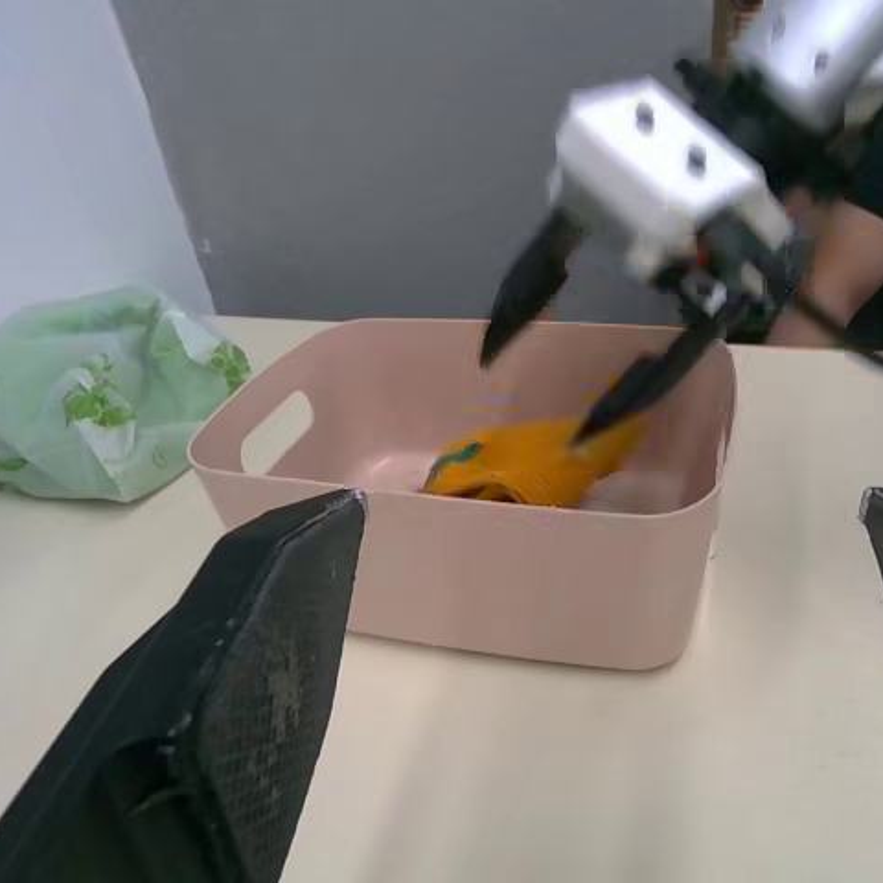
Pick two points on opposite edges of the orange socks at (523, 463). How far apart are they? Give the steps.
Actual size ≈ 10.1 cm
Opposite edges: (432, 466), (625, 461)
Apparent size = √((625 − 432)² + (466 − 461)²) = 193 px
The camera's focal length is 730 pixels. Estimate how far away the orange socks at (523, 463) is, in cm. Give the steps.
Depth = focal length × actual size ÷ apparent size = 730 × 10.1 ÷ 193 = 38.2 cm
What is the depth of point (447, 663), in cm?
32.6
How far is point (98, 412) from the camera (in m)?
0.43
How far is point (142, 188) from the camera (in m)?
0.73
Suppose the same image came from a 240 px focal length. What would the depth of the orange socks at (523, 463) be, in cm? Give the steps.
Depth = focal length × actual size ÷ apparent size = 240 × 10.1 ÷ 193 = 12.6 cm
